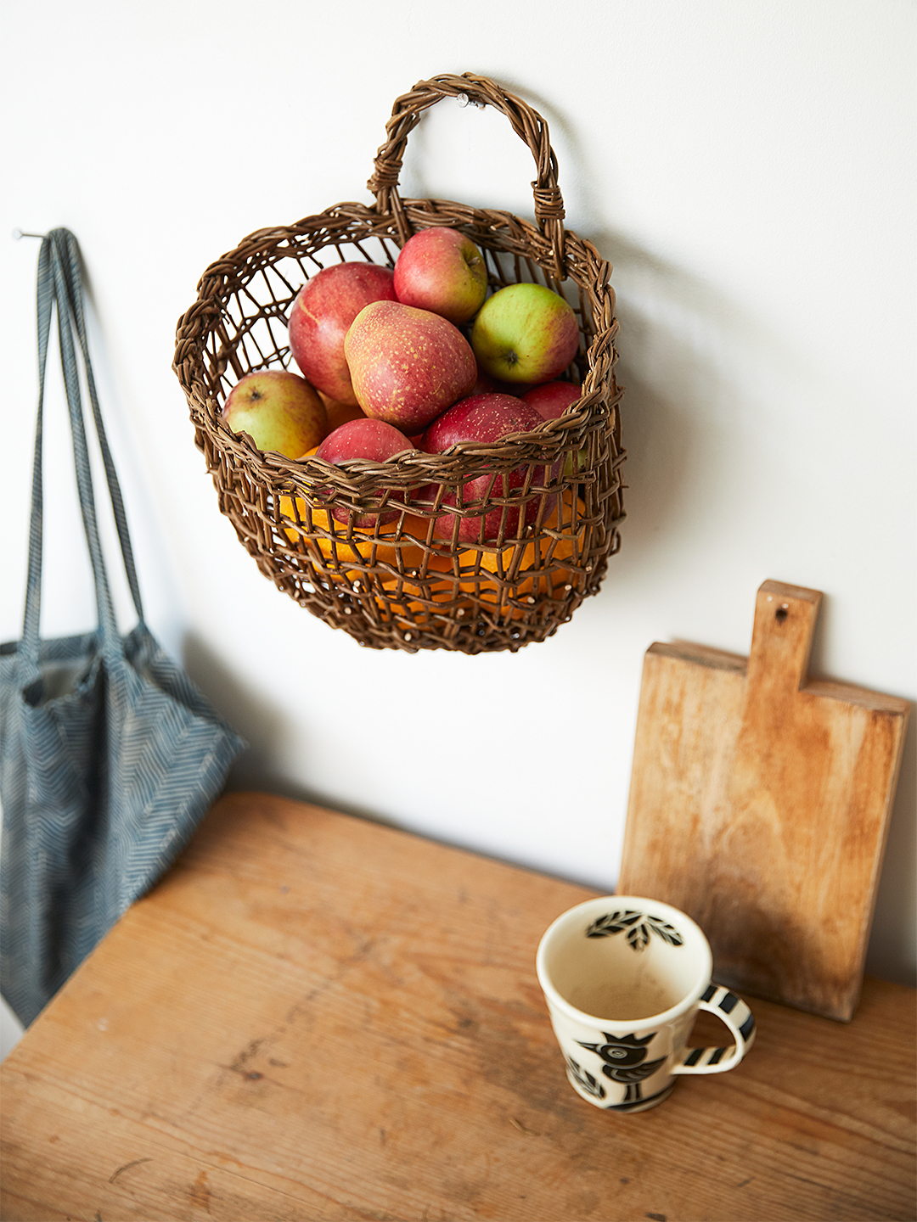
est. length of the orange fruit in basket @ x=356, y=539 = 7.5 cm
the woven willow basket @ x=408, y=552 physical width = 31.2 cm
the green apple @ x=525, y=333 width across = 6.2 cm
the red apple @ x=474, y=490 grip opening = 7.8 cm
